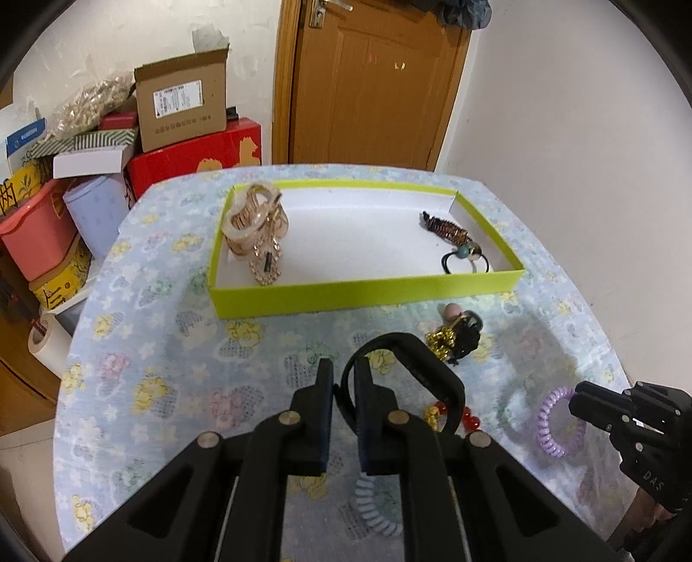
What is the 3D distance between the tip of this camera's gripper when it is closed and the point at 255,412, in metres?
0.063

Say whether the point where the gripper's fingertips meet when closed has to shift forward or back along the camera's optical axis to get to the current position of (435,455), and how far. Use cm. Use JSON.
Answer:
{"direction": "back", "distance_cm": 7.0}

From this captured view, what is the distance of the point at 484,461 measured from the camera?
0.055m

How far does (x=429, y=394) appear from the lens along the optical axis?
6.38 inches

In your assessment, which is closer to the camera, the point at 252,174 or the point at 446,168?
the point at 252,174

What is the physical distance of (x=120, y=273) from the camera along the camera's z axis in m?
0.194

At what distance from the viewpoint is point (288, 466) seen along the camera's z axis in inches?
2.61

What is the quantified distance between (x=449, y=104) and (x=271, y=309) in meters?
1.409

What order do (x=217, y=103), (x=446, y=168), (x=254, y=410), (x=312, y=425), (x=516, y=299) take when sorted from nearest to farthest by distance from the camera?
(x=312, y=425), (x=254, y=410), (x=516, y=299), (x=217, y=103), (x=446, y=168)

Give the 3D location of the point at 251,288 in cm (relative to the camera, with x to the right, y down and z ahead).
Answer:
(-5.8, -0.5, 16.3)

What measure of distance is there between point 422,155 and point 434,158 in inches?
4.15

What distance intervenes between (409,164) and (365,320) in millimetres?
1272

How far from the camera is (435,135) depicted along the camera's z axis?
1.135m

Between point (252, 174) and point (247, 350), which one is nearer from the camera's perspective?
point (247, 350)

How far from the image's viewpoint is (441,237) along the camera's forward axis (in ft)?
0.922

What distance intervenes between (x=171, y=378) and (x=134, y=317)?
0.230 feet

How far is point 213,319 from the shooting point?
0.180 m

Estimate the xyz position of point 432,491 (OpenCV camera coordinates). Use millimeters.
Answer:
(22, 47, 48)

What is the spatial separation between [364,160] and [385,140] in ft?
0.453

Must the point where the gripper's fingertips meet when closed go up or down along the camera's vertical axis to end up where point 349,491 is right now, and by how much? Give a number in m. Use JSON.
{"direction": "down", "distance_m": 0.072}

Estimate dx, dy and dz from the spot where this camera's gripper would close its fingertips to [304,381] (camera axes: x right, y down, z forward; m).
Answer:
(-0.024, 0.019, 0.030)

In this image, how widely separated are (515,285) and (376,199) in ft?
0.622

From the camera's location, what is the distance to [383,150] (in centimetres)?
106.7

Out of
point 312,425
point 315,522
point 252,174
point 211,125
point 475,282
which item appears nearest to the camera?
point 312,425

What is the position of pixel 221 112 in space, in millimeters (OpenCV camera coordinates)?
(-326, -496, 534)

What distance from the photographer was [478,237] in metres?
0.282

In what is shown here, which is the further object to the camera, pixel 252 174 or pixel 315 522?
pixel 252 174
